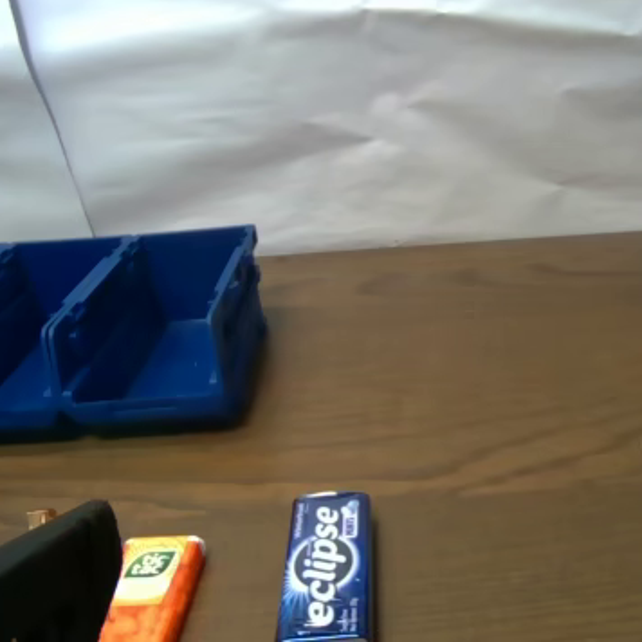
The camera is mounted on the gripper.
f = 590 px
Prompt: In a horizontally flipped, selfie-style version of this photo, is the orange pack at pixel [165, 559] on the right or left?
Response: Right

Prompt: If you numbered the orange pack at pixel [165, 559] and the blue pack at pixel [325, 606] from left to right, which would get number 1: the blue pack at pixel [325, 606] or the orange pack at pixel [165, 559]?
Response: The orange pack

